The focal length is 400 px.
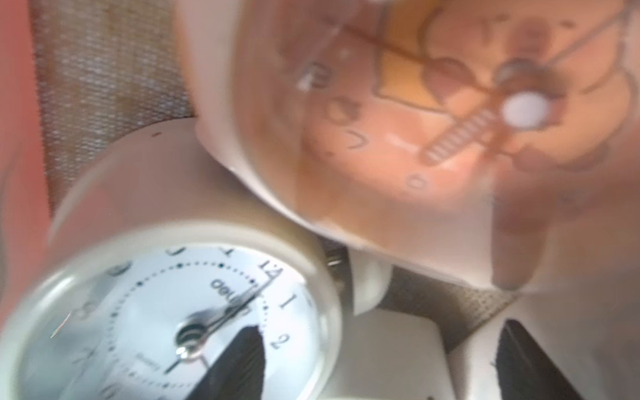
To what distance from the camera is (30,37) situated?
108 millimetres

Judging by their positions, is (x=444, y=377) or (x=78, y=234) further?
(x=444, y=377)

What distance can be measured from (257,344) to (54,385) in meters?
0.048

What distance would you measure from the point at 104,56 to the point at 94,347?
7.0 centimetres

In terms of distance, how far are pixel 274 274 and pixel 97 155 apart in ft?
0.218

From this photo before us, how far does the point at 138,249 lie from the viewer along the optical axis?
0.092 metres

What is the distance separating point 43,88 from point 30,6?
24 millimetres

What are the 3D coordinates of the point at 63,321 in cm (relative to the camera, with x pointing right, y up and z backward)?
(-5.6, -2.4, -10.0)

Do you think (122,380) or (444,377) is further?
(444,377)

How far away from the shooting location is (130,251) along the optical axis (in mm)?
92

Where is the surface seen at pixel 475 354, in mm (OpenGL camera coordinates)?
(55, -49, -140)

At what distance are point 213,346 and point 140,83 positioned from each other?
0.232 ft

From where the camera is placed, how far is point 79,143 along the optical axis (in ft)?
0.431

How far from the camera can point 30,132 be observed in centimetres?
12.7

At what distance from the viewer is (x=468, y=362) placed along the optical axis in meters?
0.143

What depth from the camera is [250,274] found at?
0.339ft

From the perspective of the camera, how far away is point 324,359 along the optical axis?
114 mm

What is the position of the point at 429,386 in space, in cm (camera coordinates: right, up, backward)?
(3.9, -5.9, -14.3)

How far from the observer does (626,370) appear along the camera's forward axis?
9.2 centimetres

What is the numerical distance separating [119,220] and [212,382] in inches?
1.51
